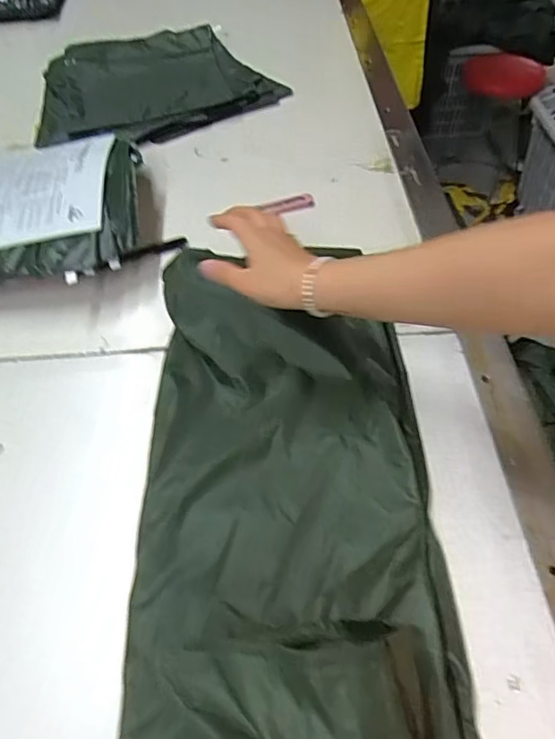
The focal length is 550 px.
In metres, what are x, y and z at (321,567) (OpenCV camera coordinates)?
(0.034, 0.152, 0.418)

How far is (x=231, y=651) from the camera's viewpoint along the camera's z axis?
0.991ft

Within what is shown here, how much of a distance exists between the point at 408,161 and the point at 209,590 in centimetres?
63.5

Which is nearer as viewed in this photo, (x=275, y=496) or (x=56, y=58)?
(x=275, y=496)

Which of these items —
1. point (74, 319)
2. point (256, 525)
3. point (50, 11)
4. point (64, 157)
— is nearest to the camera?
point (256, 525)

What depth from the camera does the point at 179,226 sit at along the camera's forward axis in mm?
696

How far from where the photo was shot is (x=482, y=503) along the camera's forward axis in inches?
18.19

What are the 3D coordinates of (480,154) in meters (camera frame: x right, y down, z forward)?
(0.810, -0.860, 2.183)

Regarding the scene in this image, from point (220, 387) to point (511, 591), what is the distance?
301 millimetres

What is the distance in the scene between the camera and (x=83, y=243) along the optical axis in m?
0.599

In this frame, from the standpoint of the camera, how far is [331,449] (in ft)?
1.583

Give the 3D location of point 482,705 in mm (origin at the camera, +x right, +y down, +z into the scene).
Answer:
(141, 230, 375)

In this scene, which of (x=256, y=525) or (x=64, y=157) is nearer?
(x=256, y=525)

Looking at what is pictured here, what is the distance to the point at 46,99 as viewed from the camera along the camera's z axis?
0.874 m

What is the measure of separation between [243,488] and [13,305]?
36.8 centimetres

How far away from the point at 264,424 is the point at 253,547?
0.112 metres

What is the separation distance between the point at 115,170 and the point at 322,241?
0.901ft

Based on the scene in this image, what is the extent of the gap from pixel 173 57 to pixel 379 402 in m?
0.785

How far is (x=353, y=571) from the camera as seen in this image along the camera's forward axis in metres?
0.412

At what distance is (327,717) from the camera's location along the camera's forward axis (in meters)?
0.280

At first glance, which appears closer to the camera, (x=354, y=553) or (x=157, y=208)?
(x=354, y=553)

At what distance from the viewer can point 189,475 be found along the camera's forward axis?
472mm

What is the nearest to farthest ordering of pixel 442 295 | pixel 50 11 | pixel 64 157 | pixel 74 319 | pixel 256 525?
pixel 442 295, pixel 256 525, pixel 74 319, pixel 64 157, pixel 50 11
